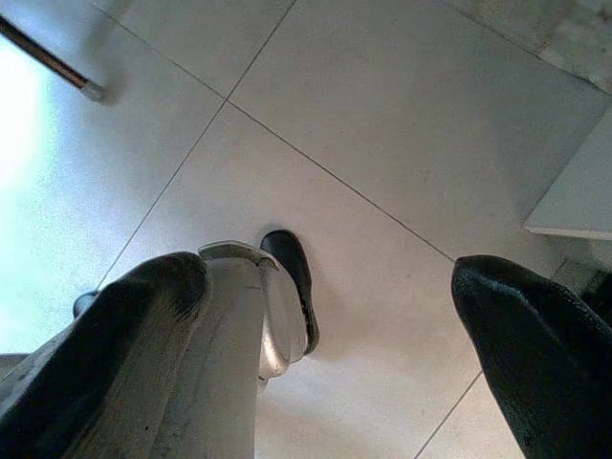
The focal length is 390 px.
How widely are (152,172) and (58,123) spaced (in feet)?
0.57

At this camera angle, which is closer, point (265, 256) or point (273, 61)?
point (265, 256)

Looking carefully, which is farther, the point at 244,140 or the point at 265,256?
the point at 244,140

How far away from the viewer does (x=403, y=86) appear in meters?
0.59

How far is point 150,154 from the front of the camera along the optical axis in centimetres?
62.0

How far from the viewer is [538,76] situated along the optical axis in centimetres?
58.3

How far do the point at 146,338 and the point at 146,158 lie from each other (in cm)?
60.9

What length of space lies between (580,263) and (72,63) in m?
0.86

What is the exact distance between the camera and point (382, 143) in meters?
0.60

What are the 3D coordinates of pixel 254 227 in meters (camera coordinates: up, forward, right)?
(-0.003, 0.616, -0.081)

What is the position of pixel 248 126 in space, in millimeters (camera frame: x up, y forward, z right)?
(156, 610, -91)

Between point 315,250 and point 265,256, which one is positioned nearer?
point 265,256

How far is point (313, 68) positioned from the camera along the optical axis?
1.972 feet

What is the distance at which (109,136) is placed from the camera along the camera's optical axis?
62.1 centimetres

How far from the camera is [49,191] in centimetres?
63.3

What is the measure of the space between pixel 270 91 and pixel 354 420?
54.4 centimetres

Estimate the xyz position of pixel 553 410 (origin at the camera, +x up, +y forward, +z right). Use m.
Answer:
(-0.032, 0.067, 0.043)

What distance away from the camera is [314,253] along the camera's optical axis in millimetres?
613

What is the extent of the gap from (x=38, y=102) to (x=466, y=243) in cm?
71.8

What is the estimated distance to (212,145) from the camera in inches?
24.19

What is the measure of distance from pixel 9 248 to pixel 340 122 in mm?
584
